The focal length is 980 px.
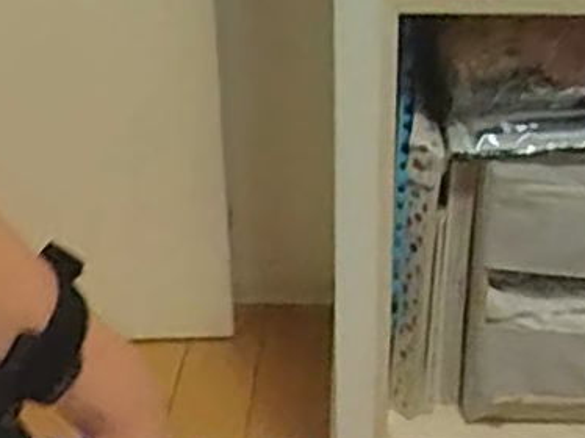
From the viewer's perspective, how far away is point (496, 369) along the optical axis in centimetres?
124.1

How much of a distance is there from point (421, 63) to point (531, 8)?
0.502 feet

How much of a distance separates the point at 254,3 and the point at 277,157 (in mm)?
300

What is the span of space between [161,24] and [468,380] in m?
0.677

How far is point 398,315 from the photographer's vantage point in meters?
1.262

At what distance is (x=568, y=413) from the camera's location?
1258mm

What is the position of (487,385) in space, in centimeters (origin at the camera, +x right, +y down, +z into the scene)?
(25.1, 21.5, 125.0)

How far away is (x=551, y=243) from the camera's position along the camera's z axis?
1.164 m

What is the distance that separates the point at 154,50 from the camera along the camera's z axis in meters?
1.465

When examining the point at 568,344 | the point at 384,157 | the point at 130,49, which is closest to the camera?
the point at 384,157

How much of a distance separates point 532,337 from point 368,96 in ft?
1.265

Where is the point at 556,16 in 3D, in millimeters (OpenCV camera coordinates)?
(295, -227, 1080)

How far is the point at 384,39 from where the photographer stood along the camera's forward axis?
3.443 feet

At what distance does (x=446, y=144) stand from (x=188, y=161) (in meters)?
0.524

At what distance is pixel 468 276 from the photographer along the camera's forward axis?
1.209 meters

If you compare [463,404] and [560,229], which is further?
[463,404]

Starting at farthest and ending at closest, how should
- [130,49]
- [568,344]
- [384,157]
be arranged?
[130,49]
[568,344]
[384,157]

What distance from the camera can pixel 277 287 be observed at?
172.3 centimetres

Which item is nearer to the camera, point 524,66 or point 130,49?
point 524,66

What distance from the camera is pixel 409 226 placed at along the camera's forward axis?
1196 millimetres

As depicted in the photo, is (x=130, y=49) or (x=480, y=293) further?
(x=130, y=49)

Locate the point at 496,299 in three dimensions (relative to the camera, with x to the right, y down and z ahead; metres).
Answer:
(0.255, 0.101, 1.208)

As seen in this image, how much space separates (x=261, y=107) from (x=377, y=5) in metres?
0.488
